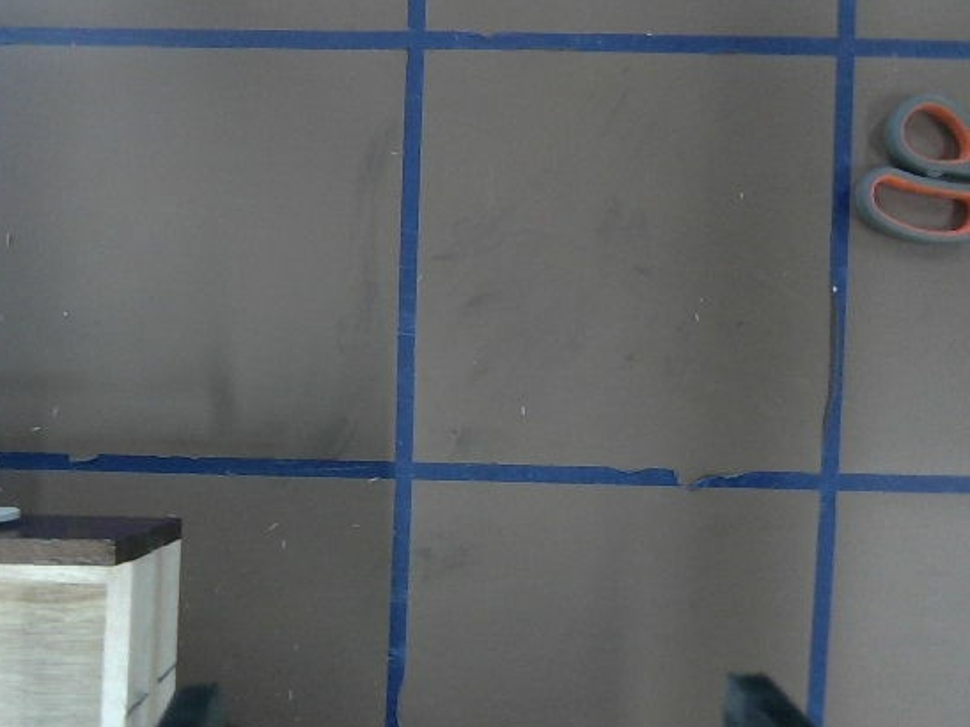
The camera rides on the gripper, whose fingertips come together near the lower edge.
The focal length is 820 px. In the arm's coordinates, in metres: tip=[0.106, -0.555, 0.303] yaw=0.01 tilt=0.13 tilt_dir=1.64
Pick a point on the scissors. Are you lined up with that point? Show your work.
Scissors: at (940, 178)
Spot straight below the gripper: (437, 512)
Error right in the image ≈ 0.276 m
Error up in the image ≈ 0.175 m
Image right, in the arm's axes = (cos(yaw), sin(yaw)) = (cos(0.01), sin(0.01)) = (1.000, 0.010)
Image up, in the arm's axes = (-sin(yaw), cos(yaw)) = (-0.010, 1.000)
Move = error right × image right + error up × image up = 0.276 × (1.000, 0.010) + 0.175 × (-0.010, 1.000) = (0.274, 0.178) m
New position = tip + move = (0.106, -0.555) + (0.274, 0.178) = (0.380, -0.377) m
Length of the move = √(0.274² + 0.178²) = 0.327 m
Lined up (within 0.02 m)? 0.327 ≥ 0.02, so no
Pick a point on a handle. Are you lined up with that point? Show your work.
Handle: at (892, 178)
Spot straight below the gripper: (437, 512)
Error right in the image ≈ 0.248 m
Error up in the image ≈ 0.176 m
Image right, in the arm's axes = (cos(yaw), sin(yaw)) = (cos(0.01), sin(0.01)) = (1.000, 0.010)
Image up, in the arm's axes = (-sin(yaw), cos(yaw)) = (-0.010, 1.000)
Move = error right × image right + error up × image up = 0.248 × (1.000, 0.010) + 0.176 × (-0.010, 1.000) = (0.246, 0.178) m
New position = tip + move = (0.106, -0.555) + (0.246, 0.178) = (0.352, -0.377) m
Length of the move = √(0.246² + 0.178²) = 0.304 m
Lined up (within 0.02 m)? 0.304 ≥ 0.02, so no
